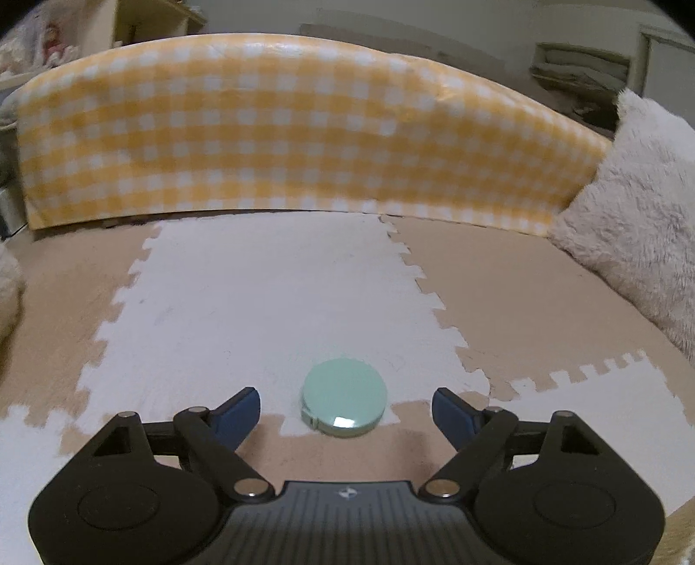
how far apart the spot at (x=233, y=465) and the spot at (x=556, y=126)
a) 1888 millimeters b) 994 millimeters c) 523 millimeters d) 3587 millimeters
Answer:
c)
How far back from the lens is the spot at (x=100, y=365)?
a) 345 millimeters b) 184 millimeters
Answer:
b)
The spot at (x=233, y=465) is how far from the camera?
a) 21 millimeters b) 125 millimeters c) 38 millimeters d) 69 millimeters
Answer:
d)
